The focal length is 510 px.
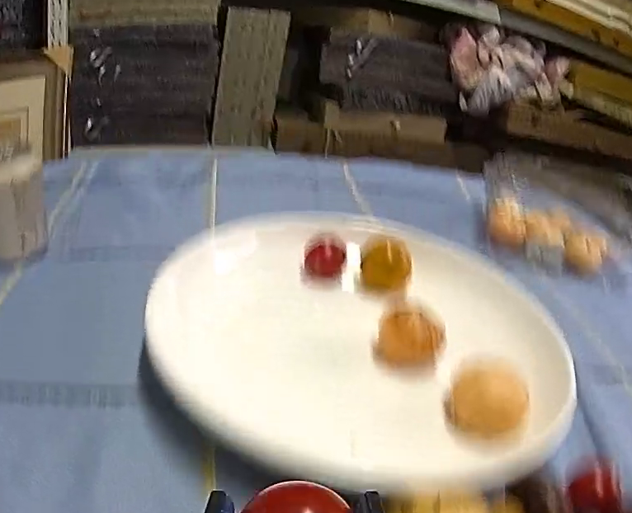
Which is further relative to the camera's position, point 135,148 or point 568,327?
point 135,148

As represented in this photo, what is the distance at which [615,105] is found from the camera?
4.339ft

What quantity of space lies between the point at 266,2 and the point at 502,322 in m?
1.22

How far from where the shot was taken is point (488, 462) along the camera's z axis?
20.3cm

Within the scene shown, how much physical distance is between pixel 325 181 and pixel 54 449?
0.44 meters

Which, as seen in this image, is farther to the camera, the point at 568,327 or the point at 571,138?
the point at 571,138

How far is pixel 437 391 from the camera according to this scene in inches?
11.14

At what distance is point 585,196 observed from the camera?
518 mm

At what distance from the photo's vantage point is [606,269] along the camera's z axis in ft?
1.70

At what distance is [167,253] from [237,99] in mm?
1038

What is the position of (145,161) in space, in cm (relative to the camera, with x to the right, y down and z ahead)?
(-20.4, -12.4, 59.3)

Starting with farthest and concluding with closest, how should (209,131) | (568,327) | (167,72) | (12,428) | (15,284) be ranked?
1. (209,131)
2. (167,72)
3. (568,327)
4. (15,284)
5. (12,428)

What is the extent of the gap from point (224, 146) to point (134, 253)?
1.04 metres

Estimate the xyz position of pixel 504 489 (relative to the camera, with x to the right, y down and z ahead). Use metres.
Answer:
(0.087, 0.100, 0.199)

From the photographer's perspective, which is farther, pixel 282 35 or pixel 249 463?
pixel 282 35

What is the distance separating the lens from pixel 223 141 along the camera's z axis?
4.530ft

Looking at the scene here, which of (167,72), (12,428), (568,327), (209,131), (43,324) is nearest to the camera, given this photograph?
(12,428)

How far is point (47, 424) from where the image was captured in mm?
228

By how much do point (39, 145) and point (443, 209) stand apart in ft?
3.41

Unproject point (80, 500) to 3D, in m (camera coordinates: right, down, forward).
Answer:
(-0.108, 0.105, 0.192)

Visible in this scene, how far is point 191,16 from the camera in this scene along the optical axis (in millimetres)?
1202

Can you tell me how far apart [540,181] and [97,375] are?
479 millimetres

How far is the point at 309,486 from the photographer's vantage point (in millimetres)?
109
